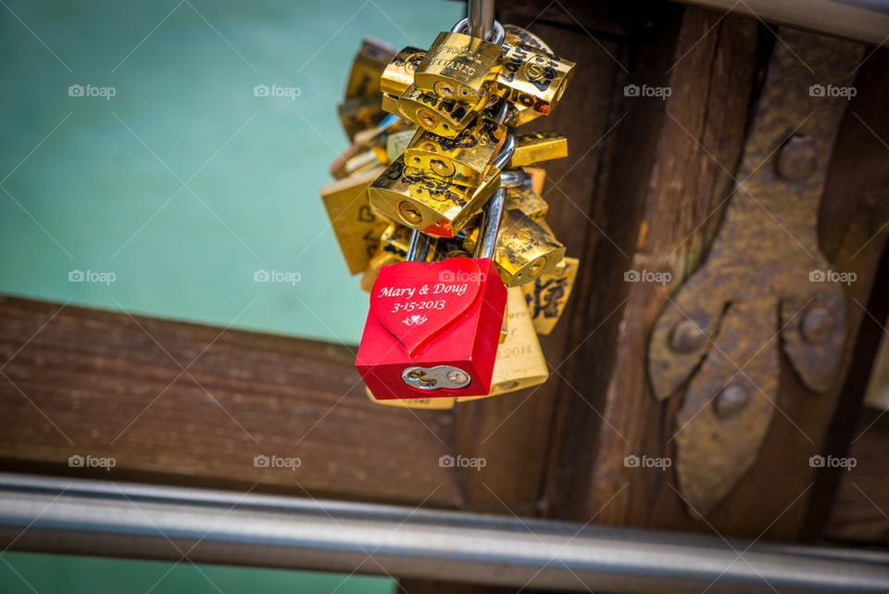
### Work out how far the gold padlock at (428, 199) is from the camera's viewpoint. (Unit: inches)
It's 8.8 inches away.

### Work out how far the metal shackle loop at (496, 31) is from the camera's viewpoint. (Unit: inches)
It's 9.6 inches away.

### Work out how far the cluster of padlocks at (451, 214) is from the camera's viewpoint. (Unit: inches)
It's 8.7 inches away.

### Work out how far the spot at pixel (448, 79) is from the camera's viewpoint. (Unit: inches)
It's 8.5 inches away.

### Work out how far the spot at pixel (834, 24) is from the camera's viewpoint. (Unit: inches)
It's 10.7 inches away.

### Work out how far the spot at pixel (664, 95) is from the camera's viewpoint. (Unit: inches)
It's 13.5 inches away.

